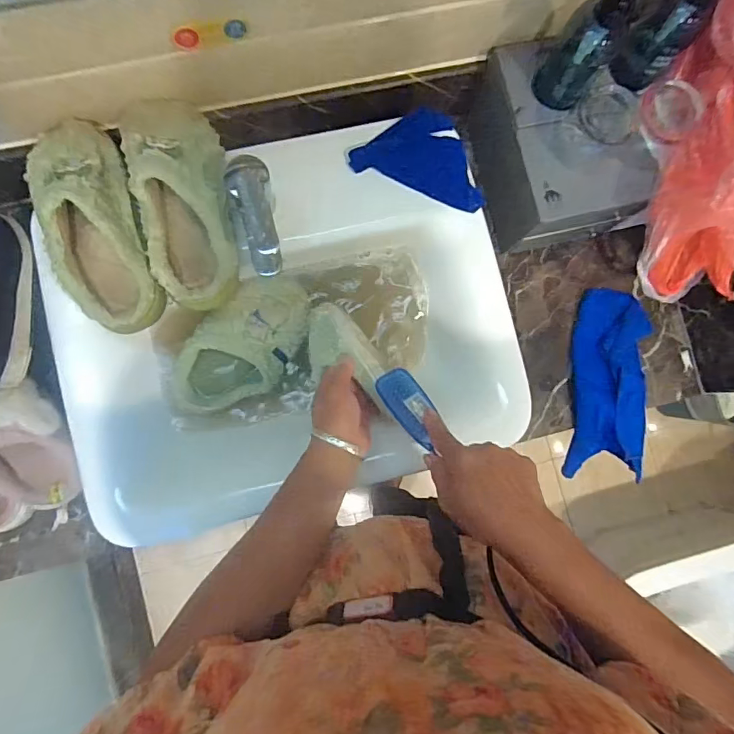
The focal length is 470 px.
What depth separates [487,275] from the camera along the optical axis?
0.59 m

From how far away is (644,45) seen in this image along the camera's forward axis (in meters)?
0.53

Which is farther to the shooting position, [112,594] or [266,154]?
[112,594]

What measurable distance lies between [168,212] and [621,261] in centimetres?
60.5

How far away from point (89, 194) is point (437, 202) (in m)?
0.39

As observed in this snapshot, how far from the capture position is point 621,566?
1186mm

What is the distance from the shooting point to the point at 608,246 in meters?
0.67

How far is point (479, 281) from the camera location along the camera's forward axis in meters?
0.60

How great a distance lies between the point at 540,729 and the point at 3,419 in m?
0.56

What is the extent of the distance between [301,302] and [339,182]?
160 mm

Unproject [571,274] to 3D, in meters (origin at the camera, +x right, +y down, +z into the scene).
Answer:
(0.298, -0.135, 0.681)

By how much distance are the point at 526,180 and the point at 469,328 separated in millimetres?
190

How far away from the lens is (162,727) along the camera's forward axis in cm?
24.8

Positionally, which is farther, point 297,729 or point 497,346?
point 497,346

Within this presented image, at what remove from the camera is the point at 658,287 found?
21.72 inches

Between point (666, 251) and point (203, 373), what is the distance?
56.7cm

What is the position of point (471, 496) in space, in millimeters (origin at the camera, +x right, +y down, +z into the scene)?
(84, 105, 379)

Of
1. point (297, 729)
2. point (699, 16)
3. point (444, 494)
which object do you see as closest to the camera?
point (297, 729)

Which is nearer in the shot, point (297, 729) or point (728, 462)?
point (297, 729)

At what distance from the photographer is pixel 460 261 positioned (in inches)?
23.75

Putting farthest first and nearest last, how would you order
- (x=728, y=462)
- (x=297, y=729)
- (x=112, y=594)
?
(x=728, y=462)
(x=112, y=594)
(x=297, y=729)

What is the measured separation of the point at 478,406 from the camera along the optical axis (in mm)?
606

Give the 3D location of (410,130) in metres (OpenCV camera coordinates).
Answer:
(0.054, -0.292, 0.578)
